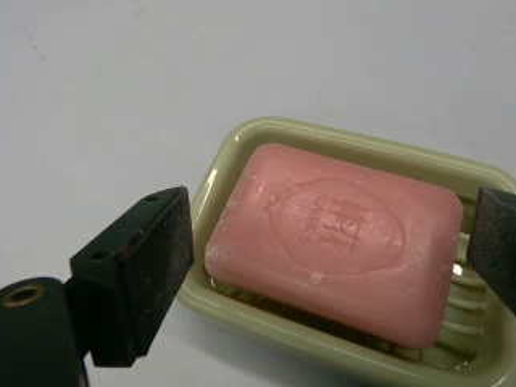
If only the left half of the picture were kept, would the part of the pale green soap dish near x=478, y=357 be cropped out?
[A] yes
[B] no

A

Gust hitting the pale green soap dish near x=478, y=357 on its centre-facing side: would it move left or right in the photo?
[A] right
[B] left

A

